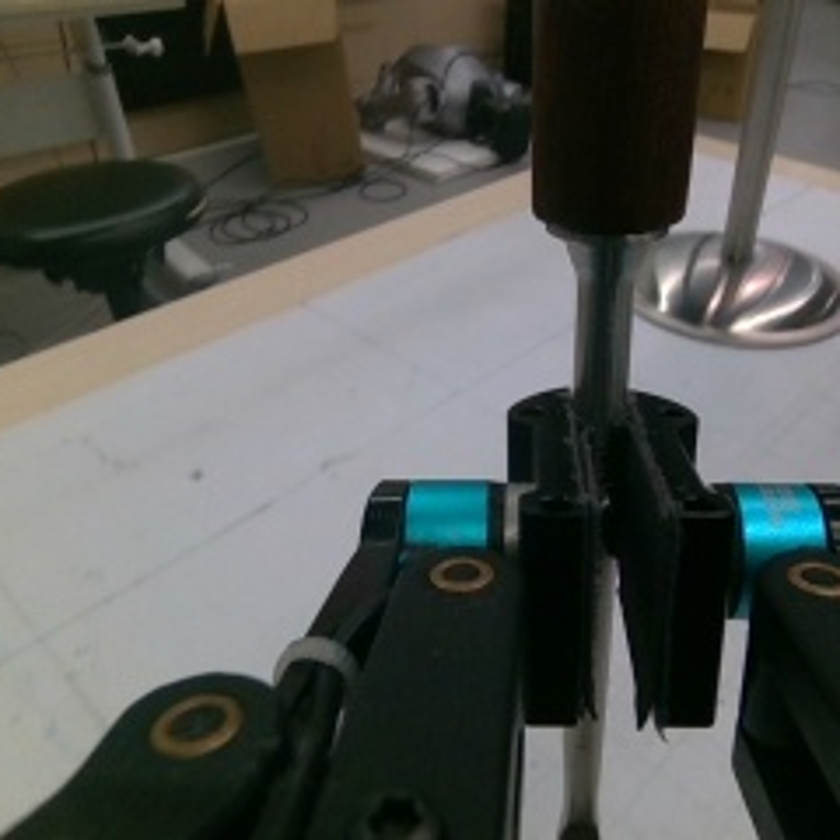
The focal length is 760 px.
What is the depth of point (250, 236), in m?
2.009
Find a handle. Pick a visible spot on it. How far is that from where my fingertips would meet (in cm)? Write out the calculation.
Where the fingertips would meet: at (586, 470), depth ~ 11.4 cm
Handle: at (617, 47), depth ~ 8.0 cm
Forward = object depth - fingertip depth = 8.0 - 11.4 = -3.4 cm
Right of the fingertips ~ 0.1 cm
Down from the fingertips ~ -4.7 cm
Distance = sqrt(forward**2 + right**2 + down**2) = sqrt((-3.4)**2 + 0.1**2 + (-4.7)**2) = 5.8 cm
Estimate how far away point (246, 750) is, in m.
0.052
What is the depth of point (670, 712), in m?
0.081
